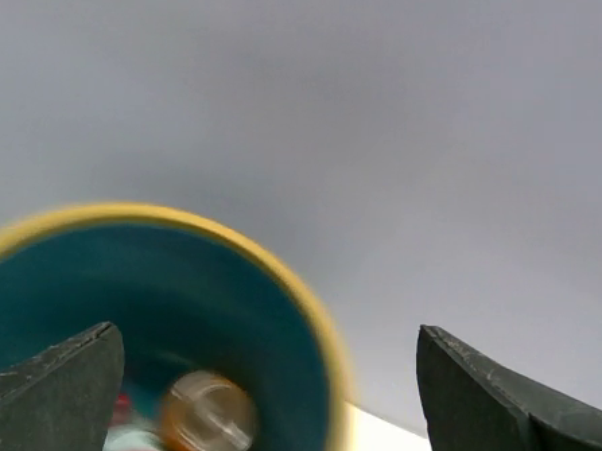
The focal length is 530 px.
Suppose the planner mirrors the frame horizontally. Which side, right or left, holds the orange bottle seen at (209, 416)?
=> Right.
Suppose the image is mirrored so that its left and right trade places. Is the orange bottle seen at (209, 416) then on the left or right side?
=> Right.
